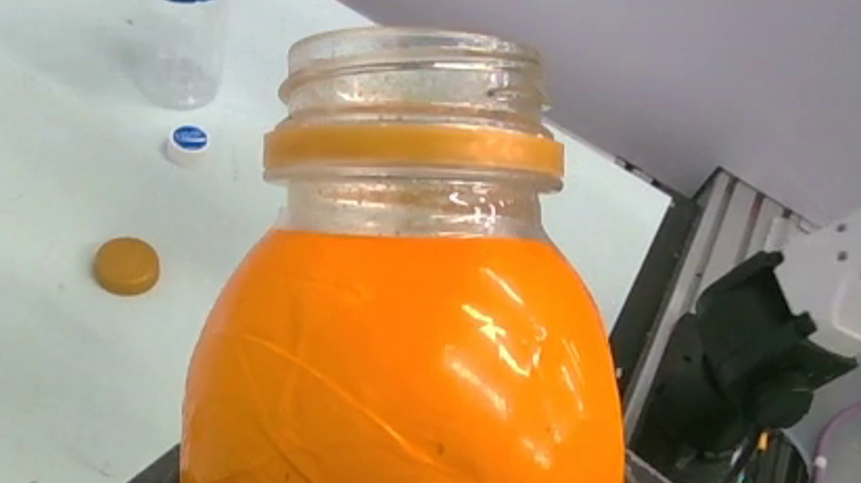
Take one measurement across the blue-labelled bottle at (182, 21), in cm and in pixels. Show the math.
Real size: about 6.0 cm
Edges: (138, 16), (225, 26)
Size in pixels = sqrt((225 - 138)^2 + (26 - 16)^2) = 88 px
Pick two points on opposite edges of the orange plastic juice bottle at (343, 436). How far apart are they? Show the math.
Real size: about 5.4 cm
Edges: (184, 436), (621, 436)
Size in pixels = 621 - 184 = 437 px
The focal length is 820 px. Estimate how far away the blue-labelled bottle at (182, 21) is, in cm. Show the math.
Distance from the camera = focal length * real size / size in pixels = 820 * 6.0 / 88 = 55.9 cm
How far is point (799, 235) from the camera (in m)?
0.767
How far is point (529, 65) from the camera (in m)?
0.102
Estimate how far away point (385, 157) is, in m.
0.095
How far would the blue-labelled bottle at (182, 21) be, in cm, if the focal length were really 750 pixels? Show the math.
Distance from the camera = focal length * real size / size in pixels = 750 * 6.0 / 88 = 51.1 cm
